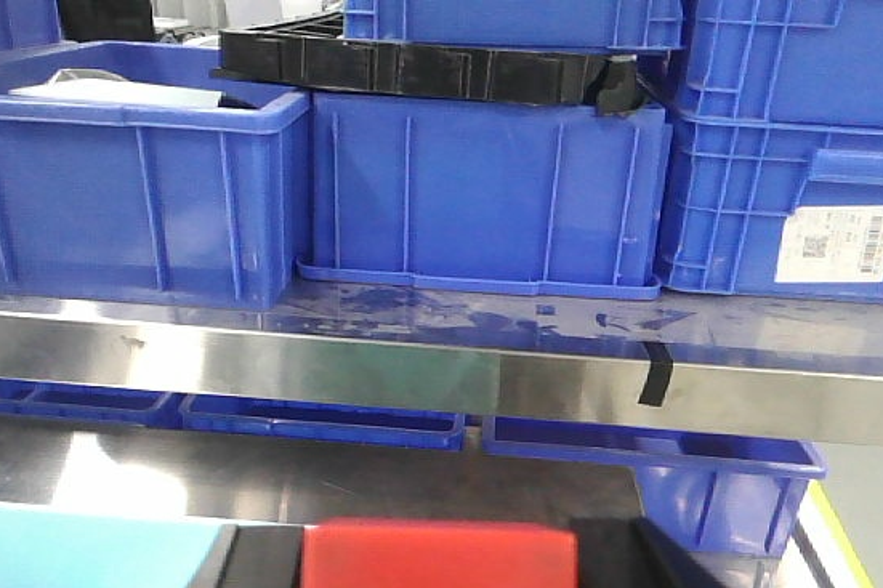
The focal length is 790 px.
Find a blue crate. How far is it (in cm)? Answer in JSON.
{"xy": [468, 196], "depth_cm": 74.0}
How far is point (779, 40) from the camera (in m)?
0.676
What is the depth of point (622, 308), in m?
0.734
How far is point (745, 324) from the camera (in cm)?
71.0
